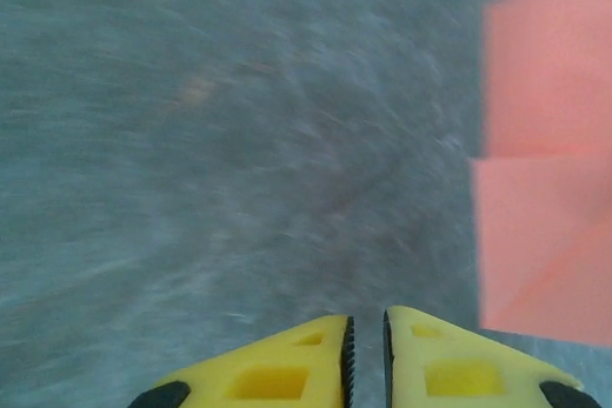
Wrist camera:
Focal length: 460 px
Input: The paper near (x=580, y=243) - right of the hand or not?
Output: yes
Input: With 3 inches more along my pointing direction, would I still be short of the paper?
Output: yes
